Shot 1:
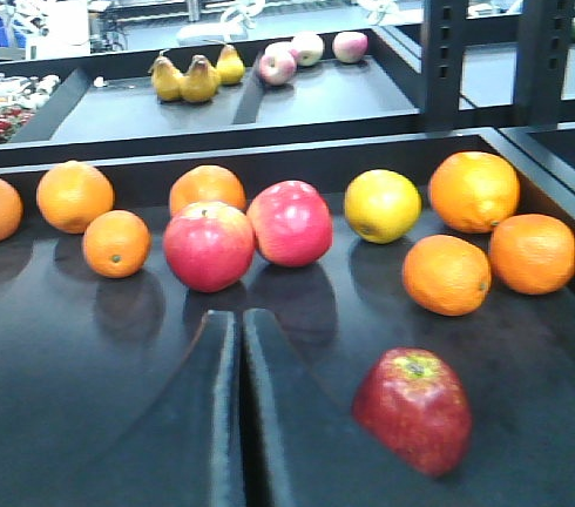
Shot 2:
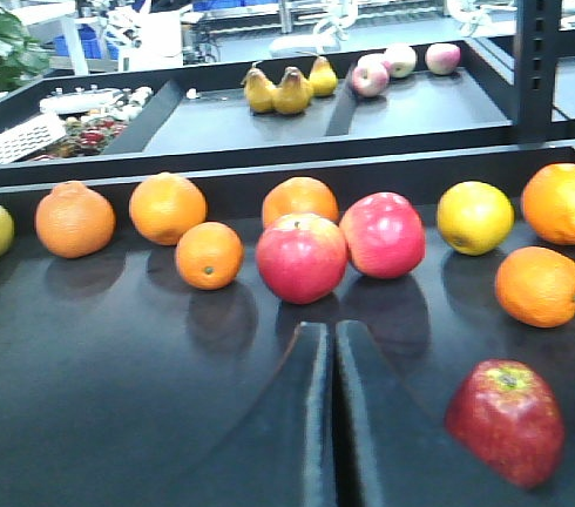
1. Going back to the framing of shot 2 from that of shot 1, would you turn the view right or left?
Left
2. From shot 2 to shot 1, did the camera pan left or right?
Right
